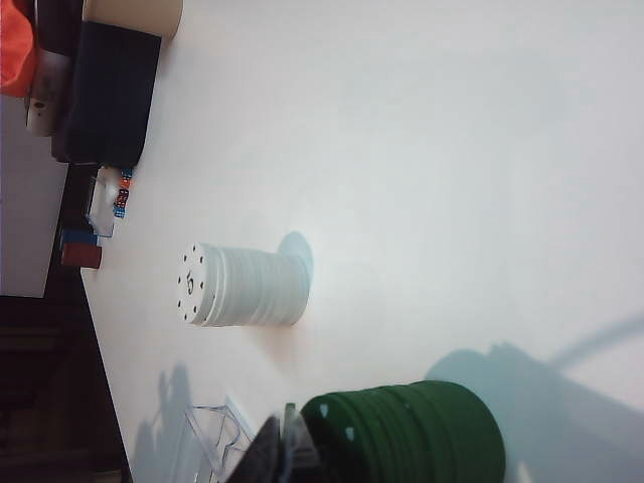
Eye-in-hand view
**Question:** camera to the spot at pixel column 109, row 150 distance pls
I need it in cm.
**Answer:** about 57.5 cm

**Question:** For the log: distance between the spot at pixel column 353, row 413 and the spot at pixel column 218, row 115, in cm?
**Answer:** about 31.3 cm

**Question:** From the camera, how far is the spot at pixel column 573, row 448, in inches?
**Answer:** about 4.7 in

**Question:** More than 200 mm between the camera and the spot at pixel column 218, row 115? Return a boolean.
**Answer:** true

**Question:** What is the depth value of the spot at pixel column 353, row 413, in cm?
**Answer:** about 11.5 cm

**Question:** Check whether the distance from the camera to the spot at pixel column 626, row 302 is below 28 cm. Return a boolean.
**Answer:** true

